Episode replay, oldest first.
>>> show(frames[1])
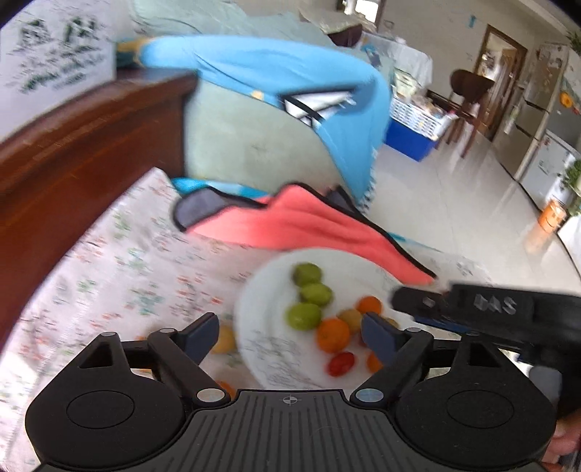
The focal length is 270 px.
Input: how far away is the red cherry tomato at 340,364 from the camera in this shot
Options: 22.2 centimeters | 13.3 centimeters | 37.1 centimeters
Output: 22.2 centimeters
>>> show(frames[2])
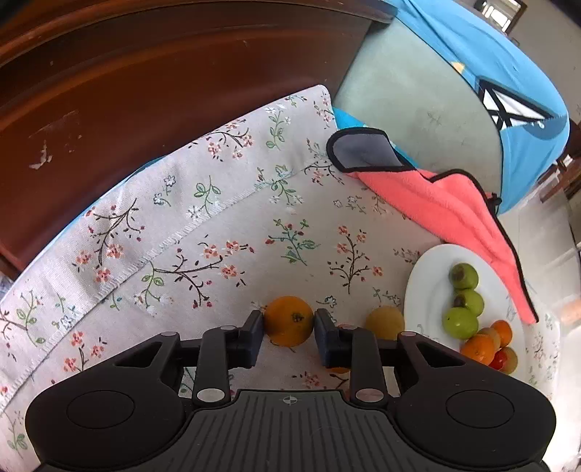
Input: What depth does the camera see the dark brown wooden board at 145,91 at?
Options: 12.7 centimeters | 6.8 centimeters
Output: 12.7 centimeters
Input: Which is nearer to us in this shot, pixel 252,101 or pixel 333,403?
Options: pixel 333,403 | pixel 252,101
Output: pixel 333,403
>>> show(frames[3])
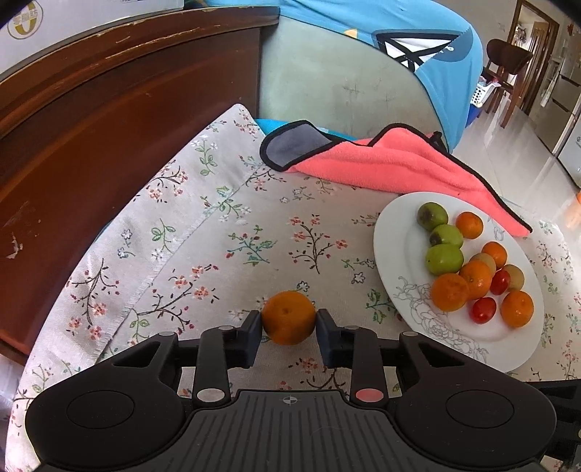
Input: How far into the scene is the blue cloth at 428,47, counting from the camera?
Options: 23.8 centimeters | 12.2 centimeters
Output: 23.8 centimeters
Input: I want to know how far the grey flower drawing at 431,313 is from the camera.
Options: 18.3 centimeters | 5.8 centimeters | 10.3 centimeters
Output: 18.3 centimeters
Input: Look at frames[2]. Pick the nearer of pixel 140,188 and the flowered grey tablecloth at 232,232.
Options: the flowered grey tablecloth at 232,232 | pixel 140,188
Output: pixel 140,188
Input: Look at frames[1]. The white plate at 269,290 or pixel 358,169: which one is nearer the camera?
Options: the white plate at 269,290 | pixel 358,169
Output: the white plate at 269,290
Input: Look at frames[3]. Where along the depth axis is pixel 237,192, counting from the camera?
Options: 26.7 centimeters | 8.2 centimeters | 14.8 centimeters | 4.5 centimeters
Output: 26.7 centimeters
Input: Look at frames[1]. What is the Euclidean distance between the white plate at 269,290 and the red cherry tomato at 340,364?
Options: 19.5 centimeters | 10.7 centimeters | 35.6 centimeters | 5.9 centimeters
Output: 10.7 centimeters
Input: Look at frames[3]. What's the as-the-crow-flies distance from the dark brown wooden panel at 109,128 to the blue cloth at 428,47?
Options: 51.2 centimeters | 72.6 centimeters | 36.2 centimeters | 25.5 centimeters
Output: 36.2 centimeters
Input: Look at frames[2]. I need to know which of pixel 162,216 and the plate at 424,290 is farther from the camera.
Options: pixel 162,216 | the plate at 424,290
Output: the plate at 424,290
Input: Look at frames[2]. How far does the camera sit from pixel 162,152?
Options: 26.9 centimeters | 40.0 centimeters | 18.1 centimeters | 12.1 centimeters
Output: 18.1 centimeters
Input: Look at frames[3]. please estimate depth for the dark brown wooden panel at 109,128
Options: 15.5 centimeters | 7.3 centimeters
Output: 15.5 centimeters
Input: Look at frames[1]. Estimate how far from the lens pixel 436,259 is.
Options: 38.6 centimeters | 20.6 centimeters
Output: 38.6 centimeters
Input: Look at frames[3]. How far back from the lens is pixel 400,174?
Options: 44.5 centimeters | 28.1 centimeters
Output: 28.1 centimeters
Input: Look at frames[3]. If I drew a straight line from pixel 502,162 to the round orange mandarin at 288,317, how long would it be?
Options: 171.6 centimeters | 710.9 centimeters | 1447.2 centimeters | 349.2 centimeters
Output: 171.6 centimeters
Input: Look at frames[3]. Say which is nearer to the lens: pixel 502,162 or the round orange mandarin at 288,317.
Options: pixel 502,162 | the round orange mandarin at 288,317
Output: the round orange mandarin at 288,317
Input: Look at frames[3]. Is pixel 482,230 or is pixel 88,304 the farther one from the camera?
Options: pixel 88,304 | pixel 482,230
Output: pixel 482,230
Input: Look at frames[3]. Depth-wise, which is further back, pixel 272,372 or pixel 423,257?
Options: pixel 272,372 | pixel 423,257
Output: pixel 423,257
